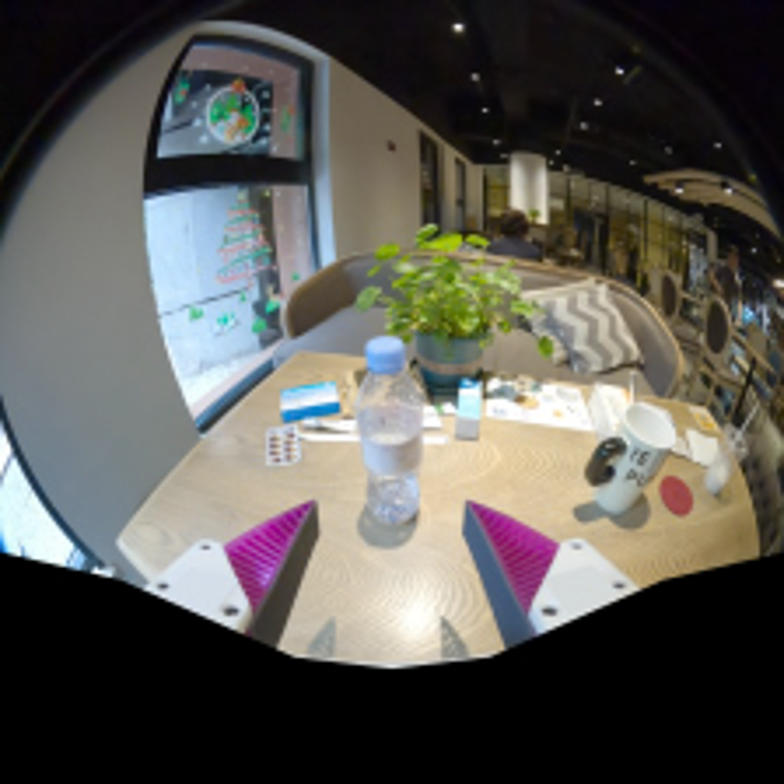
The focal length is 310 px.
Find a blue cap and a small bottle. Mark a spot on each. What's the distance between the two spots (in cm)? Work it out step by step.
Blue cap: at (386, 355), depth: about 24.4 cm
Small bottle: at (390, 404), depth: about 25.5 cm
Offset in the image plane: about 4.0 cm
Depth offset = 25.5 - 24.4 = 1.1 cm
Distance = sqrt(offset in the image plane^2 + depth offset^2) = sqrt(4.0^2 + 1.1^2) = 4.1 cm
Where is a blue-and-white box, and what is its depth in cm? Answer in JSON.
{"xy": [323, 397], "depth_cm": 52.9}
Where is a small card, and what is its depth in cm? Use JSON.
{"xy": [285, 446], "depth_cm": 46.0}
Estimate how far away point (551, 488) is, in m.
0.369
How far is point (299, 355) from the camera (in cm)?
74.7
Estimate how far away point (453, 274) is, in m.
0.507
